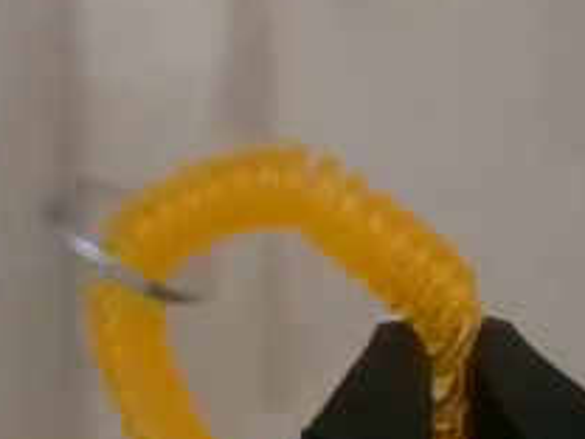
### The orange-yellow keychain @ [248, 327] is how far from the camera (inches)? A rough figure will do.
9 in

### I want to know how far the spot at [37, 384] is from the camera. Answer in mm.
235 mm

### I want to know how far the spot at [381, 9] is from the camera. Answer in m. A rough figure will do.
0.25 m

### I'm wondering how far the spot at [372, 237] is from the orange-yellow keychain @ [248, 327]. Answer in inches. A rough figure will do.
5 in

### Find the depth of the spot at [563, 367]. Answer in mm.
244 mm

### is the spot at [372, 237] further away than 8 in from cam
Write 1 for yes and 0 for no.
0

